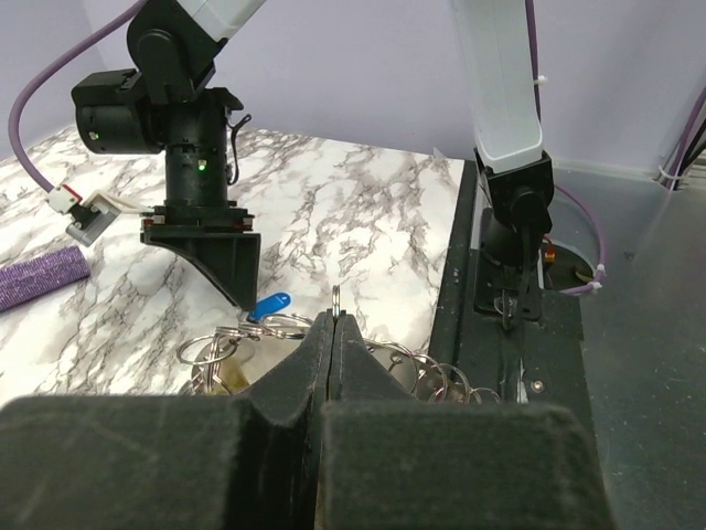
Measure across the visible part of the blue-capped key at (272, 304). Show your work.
True size ≈ 4.8 cm
Edges: (248, 315), (289, 297)
Size in the image = √((289 − 248)² + (315 − 297)²) = 45 px
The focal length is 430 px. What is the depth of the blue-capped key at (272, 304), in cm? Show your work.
Depth = focal length × true size / size in the image = 430 × 4.8 / 45 = 45.9 cm
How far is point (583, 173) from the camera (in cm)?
69.7
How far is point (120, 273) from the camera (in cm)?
49.9
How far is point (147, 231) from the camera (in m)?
0.368
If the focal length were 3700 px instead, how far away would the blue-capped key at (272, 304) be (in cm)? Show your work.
Depth = focal length × true size / size in the image = 3700 × 4.8 / 45 = 394.7 cm
